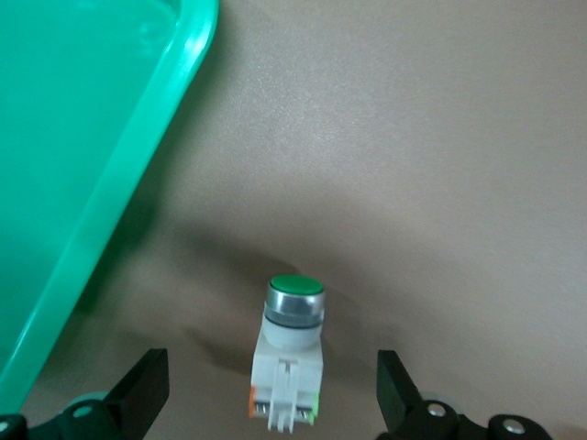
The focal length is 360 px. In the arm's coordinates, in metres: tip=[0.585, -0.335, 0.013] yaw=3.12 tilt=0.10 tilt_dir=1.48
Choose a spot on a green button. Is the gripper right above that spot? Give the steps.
Green button: pixel (296, 284)
Going straight down, the gripper lands at: (274, 358)
Error right in the image ≈ 0.011 m
Error up in the image ≈ 0.035 m
Image right, in the arm's axes = (cos(yaw), sin(yaw)) = (cos(3.12), sin(3.12)) = (-1.000, 0.022)
Image up, in the arm's axes = (-sin(yaw), cos(yaw)) = (-0.022, -1.000)
Move = error right * image right + error up * image up = 0.011 * (-1.000, 0.022) + 0.035 * (-0.022, -1.000) = (-0.012, -0.035) m
Goal = tip + move = (0.585, -0.335) + (-0.012, -0.035) = (0.573, -0.370) m
Distance to move = sqrt((-0.012)^2 + (-0.035)^2) = 0.037 m
Lined up (within 0.02 m)? 0.037 >= 0.02, so no
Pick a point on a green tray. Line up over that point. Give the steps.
Green tray: pixel (96, 72)
Going straight down, the gripper lands at: (274, 358)
Error right in the image ≈ -0.079 m
Error up in the image ≈ 0.131 m
Image right, in the arm's axes = (cos(yaw), sin(yaw)) = (cos(3.12), sin(3.12)) = (-1.000, 0.022)
Image up, in the arm's axes = (-sin(yaw), cos(yaw)) = (-0.022, -1.000)
Move = error right * image right + error up * image up = -0.079 * (-1.000, 0.022) + 0.131 * (-0.022, -1.000) = (0.076, -0.133) m
Goal = tip + move = (0.585, -0.335) + (0.076, -0.133) = (0.661, -0.468) m
Distance to move = sqrt(0.076^2 + (-0.133)^2) = 0.153 m
Lined up to begin with (within 0.02 m)? 0.153 >= 0.02, so no
